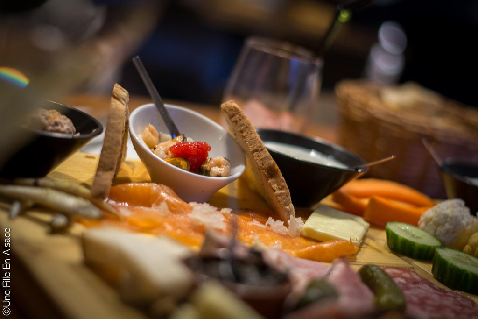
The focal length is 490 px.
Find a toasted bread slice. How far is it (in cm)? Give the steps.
Pixel: (259, 162)
Endpoints: (226, 102), (290, 219)
Size in the image = √((290 - 226)² + (219 - 102)²) = 133 px
Actual size ≈ 10.3 cm
Depth = focal length · actual size / size in the image = 490 · 10.3 / 133 = 37.9 cm
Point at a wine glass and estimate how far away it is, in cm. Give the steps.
Pixel: (275, 84)
Endpoints: (239, 55), (310, 111)
Size in the image = √((310 - 239)² + (111 - 55)²) = 90 px
Actual size ≈ 9.8 cm
Depth = focal length · actual size / size in the image = 490 · 9.8 / 90 = 53.4 cm
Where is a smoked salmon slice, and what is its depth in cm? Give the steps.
Pixel: (193, 228)
Endpoints: (108, 202), (353, 253)
Size in the image = √((353 - 108)² + (253 - 202)²) = 250 px
Actual size ≈ 17.4 cm
Depth = focal length · actual size / size in the image = 490 · 17.4 / 250 = 34.1 cm
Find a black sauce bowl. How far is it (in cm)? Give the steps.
Pixel: (310, 173)
Endpoints: (257, 132), (347, 182)
Size in the image = √((347 - 257)² + (182 - 132)²) = 103 px
Actual size ≈ 8.5 cm
Depth = focal length · actual size / size in the image = 490 · 8.5 / 103 = 40.4 cm
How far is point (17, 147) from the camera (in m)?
0.306
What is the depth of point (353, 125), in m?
0.636
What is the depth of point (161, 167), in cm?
35.4
